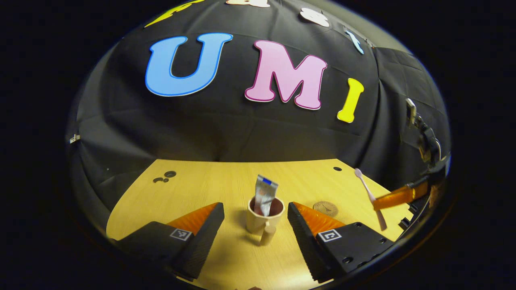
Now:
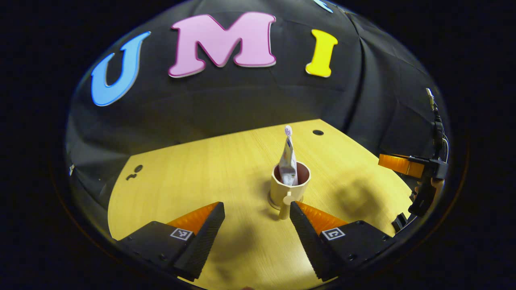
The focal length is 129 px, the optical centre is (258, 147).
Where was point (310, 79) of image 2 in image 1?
[338, 123]
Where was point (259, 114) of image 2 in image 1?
[296, 148]
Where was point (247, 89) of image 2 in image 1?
[296, 126]
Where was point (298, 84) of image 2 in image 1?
[329, 128]
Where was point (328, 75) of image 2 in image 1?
[351, 121]
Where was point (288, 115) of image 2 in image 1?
[314, 153]
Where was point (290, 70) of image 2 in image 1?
[326, 114]
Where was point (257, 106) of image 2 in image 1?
[298, 141]
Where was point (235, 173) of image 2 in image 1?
[285, 190]
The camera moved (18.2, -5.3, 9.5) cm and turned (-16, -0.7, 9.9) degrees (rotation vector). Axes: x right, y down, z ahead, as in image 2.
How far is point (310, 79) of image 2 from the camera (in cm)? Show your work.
Same point in image 1: (338, 123)
Lens distortion: too large to triangulate
Estimated depth: about 43.1 cm
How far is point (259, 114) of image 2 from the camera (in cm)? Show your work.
Same point in image 1: (296, 148)
Lens distortion: too large to triangulate
Estimated depth: about 50.2 cm
